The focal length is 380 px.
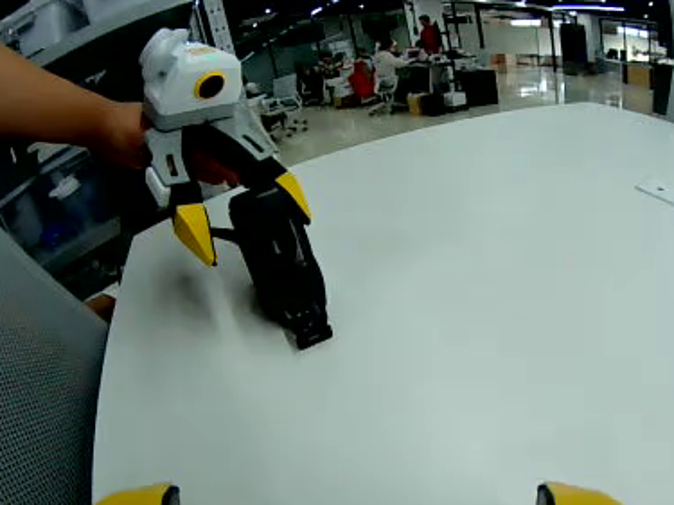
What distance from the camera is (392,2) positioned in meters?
5.29

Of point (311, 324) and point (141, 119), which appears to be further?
point (141, 119)

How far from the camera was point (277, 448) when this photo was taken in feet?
0.56

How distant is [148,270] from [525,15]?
672.1 centimetres

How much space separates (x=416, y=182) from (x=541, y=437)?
0.35 m

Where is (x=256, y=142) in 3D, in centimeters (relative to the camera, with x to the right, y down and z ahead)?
(-7.0, -9.7, 31.7)

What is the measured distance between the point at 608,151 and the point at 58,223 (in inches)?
55.78

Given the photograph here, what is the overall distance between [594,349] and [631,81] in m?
6.23

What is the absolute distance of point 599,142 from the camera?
0.50 meters

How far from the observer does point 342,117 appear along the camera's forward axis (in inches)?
202.50

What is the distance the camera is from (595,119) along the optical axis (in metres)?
0.65

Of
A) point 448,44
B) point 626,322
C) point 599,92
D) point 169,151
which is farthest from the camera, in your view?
point 448,44

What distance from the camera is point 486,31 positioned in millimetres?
5018

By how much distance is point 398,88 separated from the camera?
186.14 inches

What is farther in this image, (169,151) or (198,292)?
(198,292)

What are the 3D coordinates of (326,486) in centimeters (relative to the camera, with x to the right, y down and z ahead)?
(-0.6, 10.4, 14.7)

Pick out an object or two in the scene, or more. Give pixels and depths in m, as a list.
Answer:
- tape measure (283, 268): 0.239 m

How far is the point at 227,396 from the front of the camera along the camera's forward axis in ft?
0.69
